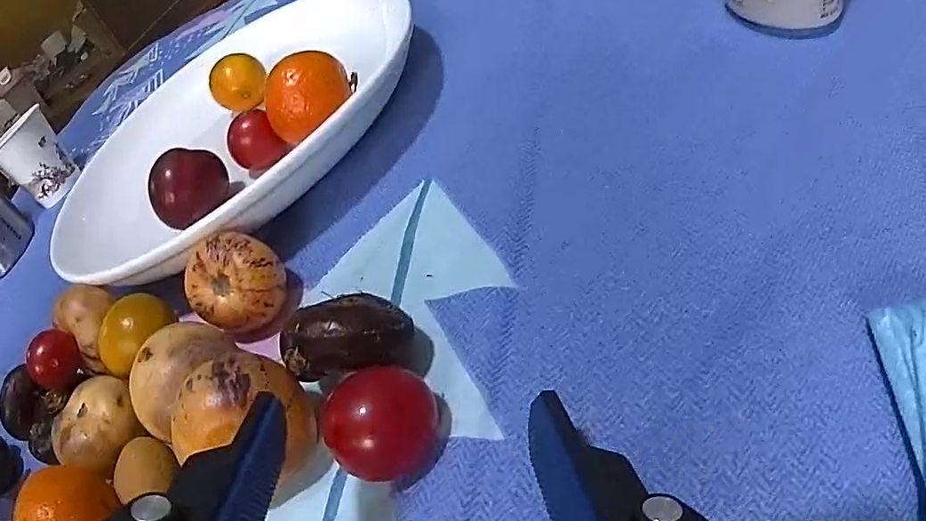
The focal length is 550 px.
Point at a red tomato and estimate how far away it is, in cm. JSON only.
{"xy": [380, 421], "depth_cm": 13.4}
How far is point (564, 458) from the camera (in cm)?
9.3
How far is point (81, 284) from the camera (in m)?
0.23
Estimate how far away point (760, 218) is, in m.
0.15
